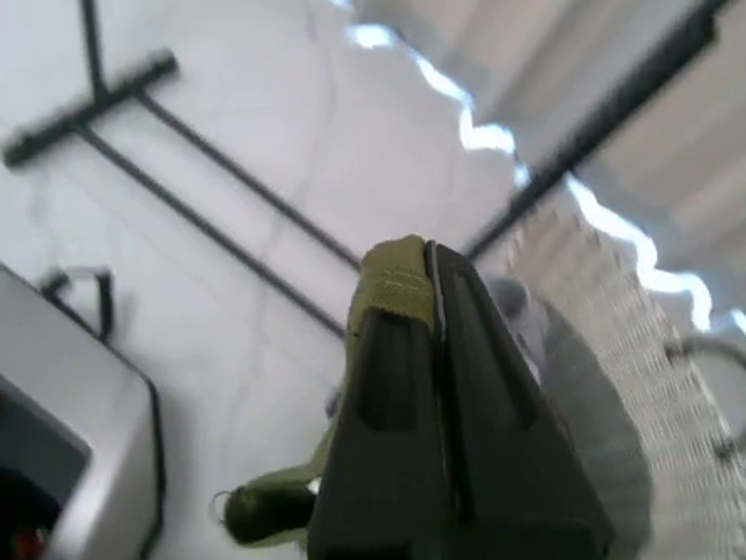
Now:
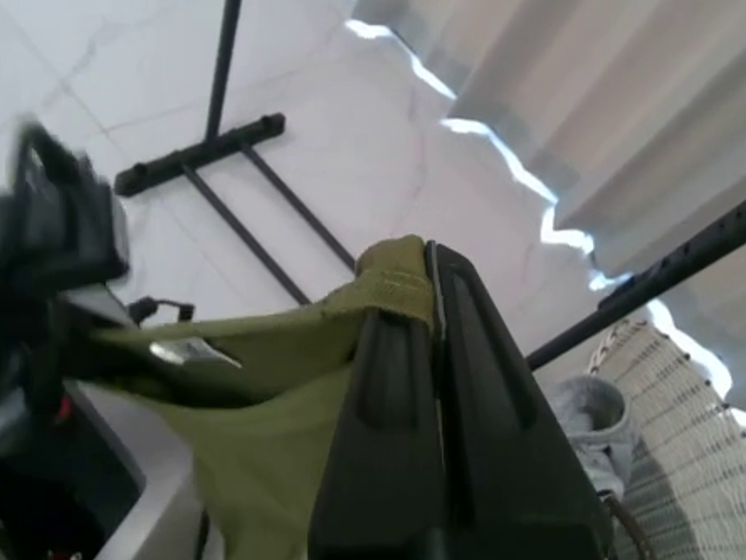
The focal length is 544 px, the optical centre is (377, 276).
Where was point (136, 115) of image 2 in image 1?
[10, 76]
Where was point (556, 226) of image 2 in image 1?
[474, 125]
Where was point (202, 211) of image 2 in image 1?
[106, 171]
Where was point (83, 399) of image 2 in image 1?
[8, 385]
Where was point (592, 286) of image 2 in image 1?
[517, 181]
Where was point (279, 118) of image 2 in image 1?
[168, 55]
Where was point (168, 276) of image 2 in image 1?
[80, 244]
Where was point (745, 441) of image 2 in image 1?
[654, 306]
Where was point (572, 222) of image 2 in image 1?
[488, 119]
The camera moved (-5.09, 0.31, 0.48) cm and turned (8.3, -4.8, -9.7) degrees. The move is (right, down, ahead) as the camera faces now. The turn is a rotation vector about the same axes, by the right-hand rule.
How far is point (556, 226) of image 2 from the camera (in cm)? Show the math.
Same point in image 1: (474, 125)
Lens distortion: small
Corrected for the turn = (474, 125) rotated by (-8.3, 4.8, 9.7) degrees = (536, 227)
Disparity in x = 536 − 556 = -20 px
Pixels from centre = 536 − 377 = 159 px
Depth = (focal length × move right − pixels from centre × move ahead) / disparity = (544 × (-5.09) − 159 × 0.48) / (-20) = (-2768.96 − 76.32) / (-20) = -2845.28 / (-20) = 142.3 cm
